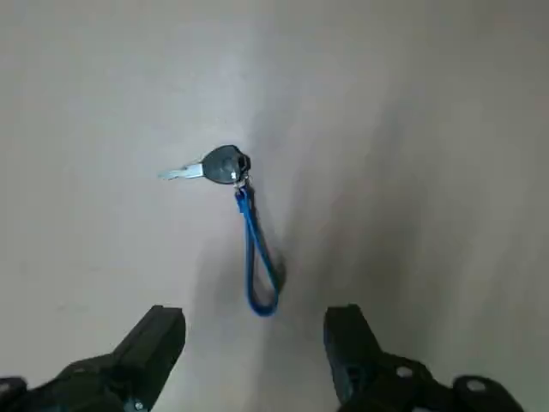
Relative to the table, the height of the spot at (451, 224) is 0.0 cm.
